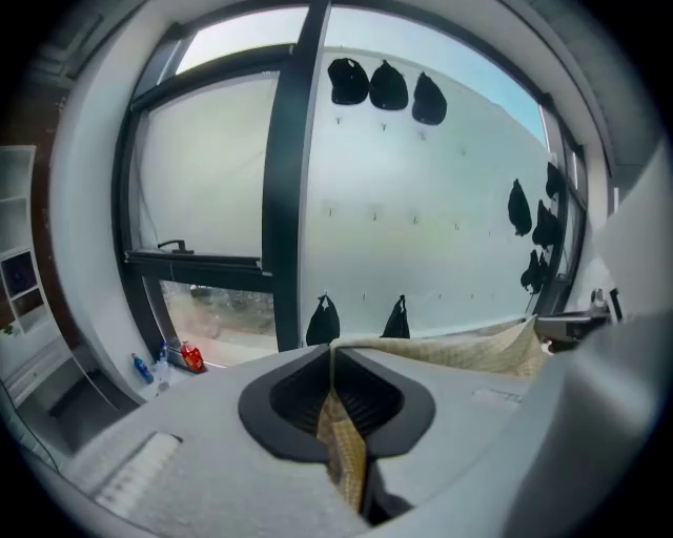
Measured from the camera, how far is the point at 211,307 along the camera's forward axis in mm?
598

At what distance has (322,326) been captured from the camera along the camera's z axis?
1.892ft

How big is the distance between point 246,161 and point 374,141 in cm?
42.1

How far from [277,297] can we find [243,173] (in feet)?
1.347

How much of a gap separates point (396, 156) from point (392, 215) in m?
0.209

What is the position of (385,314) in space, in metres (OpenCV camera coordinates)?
(0.216, 0.195, 0.621)

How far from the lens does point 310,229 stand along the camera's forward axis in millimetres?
516

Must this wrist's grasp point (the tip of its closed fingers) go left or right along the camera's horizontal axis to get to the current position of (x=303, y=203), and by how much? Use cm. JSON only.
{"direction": "left", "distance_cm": 9.5}

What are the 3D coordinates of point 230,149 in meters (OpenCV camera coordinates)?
(-0.336, -0.389, 0.399)

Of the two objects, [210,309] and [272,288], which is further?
[210,309]

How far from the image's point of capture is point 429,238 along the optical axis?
1.752ft

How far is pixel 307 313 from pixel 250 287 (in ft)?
0.747

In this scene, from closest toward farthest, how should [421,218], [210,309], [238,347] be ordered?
[421,218]
[210,309]
[238,347]

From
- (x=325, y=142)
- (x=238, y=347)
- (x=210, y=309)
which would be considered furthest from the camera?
(x=238, y=347)

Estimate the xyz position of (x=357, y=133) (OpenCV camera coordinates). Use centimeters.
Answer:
(7.9, -43.9, 42.8)

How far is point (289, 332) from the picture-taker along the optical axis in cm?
51.4

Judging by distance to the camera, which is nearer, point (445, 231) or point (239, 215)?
point (239, 215)

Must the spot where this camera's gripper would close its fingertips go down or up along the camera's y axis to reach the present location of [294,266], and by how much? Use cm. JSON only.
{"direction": "up", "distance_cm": 5.6}

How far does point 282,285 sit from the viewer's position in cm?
46.1

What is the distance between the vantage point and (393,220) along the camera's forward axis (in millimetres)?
514

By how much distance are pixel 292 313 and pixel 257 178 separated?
0.444m

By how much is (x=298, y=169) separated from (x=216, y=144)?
1.149 ft

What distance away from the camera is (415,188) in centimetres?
48.3

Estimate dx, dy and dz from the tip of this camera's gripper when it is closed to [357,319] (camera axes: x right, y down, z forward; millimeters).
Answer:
(90, 161, 512)

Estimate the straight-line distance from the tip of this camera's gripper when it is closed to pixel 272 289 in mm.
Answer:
411

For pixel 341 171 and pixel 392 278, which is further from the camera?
pixel 392 278

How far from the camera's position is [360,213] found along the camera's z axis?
1.660ft
